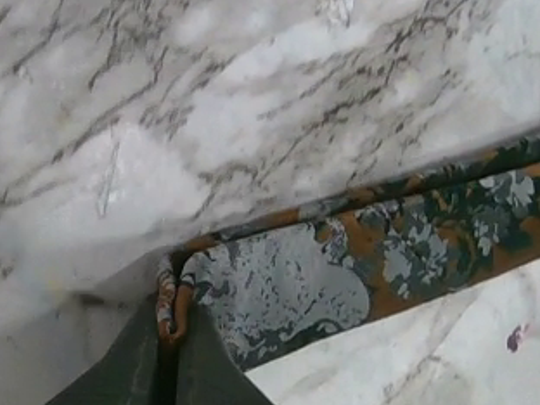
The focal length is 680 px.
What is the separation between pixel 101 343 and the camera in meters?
0.150

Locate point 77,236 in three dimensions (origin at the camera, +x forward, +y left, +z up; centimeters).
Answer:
(14.2, 4.1, -0.7)

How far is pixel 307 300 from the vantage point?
176 millimetres

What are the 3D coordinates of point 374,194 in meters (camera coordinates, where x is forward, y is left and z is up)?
(0.189, -0.028, 0.002)

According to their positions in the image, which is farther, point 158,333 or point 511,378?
point 511,378

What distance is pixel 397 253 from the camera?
192 mm

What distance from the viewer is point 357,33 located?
0.174 metres

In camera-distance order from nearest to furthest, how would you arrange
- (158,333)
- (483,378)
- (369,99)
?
(158,333)
(369,99)
(483,378)

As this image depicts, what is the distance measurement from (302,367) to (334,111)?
7.1cm

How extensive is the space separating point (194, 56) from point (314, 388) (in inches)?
3.95

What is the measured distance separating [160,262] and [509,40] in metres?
0.125

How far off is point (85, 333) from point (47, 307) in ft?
0.038

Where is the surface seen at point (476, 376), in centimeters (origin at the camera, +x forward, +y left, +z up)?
(23.8, -7.1, -6.0)

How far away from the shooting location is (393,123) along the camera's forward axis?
18.8 cm

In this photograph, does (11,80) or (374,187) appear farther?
(374,187)

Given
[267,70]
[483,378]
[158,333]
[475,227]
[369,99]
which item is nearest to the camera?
[158,333]

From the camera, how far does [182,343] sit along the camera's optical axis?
0.388 feet

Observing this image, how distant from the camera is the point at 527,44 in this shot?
0.213m

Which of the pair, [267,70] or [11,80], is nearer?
[11,80]

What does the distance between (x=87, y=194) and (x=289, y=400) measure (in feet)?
0.284

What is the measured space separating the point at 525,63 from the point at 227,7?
10.7 centimetres

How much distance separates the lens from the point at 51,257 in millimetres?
139

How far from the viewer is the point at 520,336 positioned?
0.811 feet
